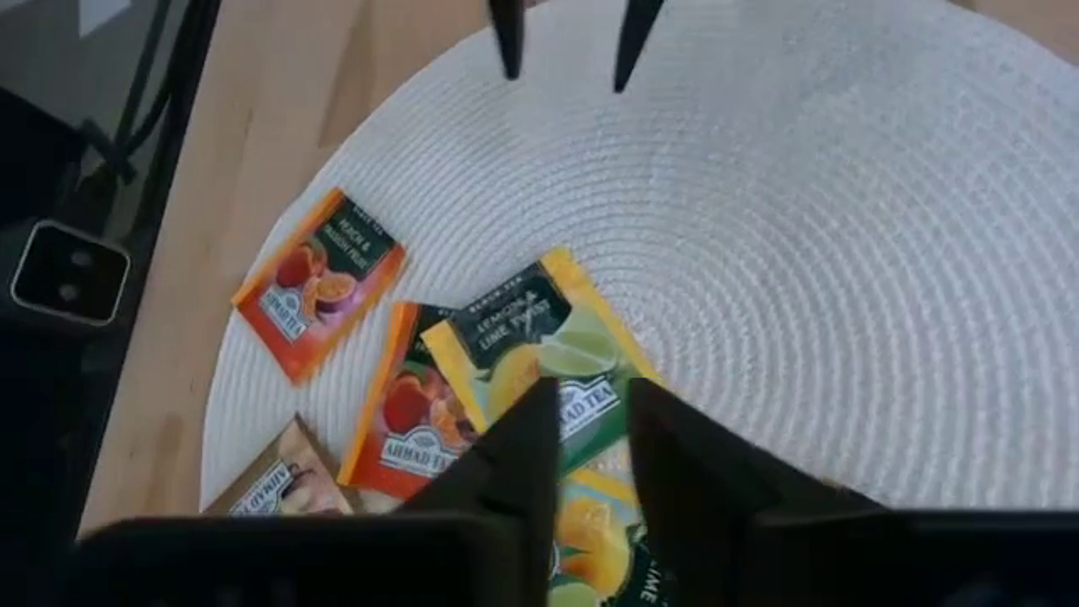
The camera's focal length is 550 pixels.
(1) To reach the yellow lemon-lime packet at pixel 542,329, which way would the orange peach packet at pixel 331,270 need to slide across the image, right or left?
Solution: Right
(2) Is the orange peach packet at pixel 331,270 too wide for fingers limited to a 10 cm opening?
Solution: No
